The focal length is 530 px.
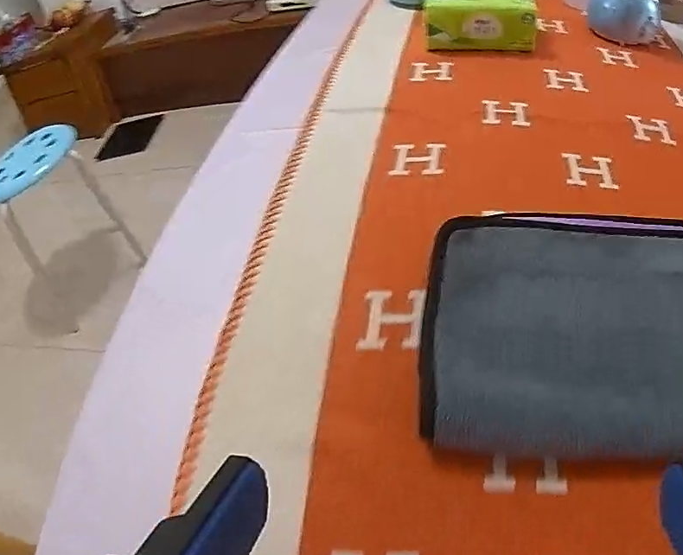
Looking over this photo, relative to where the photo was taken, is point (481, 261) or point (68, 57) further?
point (68, 57)

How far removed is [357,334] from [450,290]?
6.6cm

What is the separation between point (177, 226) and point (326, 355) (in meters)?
0.20

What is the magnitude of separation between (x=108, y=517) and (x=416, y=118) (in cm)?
43.5

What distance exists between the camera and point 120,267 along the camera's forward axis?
1.62 meters

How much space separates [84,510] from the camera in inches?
11.35

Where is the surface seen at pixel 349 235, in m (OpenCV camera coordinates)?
(0.006, -0.032, 0.407)

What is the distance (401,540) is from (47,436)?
1.34 m

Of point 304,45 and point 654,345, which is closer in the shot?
point 654,345

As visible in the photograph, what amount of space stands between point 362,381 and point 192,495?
0.13 m

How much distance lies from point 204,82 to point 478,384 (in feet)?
7.00

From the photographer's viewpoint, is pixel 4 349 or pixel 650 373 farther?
pixel 4 349

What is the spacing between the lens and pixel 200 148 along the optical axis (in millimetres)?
1963

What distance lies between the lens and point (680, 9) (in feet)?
2.20

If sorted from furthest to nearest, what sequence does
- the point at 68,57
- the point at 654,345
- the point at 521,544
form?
the point at 68,57 → the point at 654,345 → the point at 521,544

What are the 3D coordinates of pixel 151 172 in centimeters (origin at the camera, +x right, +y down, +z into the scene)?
(-73.8, -40.2, 192.6)

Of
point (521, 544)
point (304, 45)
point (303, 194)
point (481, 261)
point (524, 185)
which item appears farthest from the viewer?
point (304, 45)

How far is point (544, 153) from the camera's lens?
0.45 m

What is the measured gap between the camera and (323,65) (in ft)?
2.05

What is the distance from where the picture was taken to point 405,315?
13.71 inches

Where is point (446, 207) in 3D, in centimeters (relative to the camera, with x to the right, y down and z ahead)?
(8.2, -5.6, 41.4)

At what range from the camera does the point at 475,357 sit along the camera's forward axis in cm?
29.1

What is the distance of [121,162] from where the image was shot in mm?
2026
